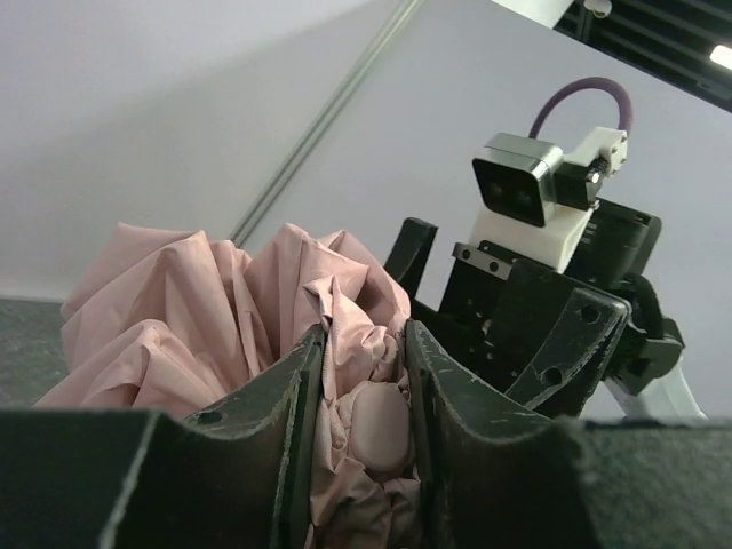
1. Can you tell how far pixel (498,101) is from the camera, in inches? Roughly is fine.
35in.
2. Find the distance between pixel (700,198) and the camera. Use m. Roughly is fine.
0.74m.
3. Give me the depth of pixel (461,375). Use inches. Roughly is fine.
4in.
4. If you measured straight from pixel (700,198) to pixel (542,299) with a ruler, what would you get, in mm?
697mm.
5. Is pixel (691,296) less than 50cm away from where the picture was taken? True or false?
False.
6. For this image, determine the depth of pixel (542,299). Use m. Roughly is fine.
0.23m.
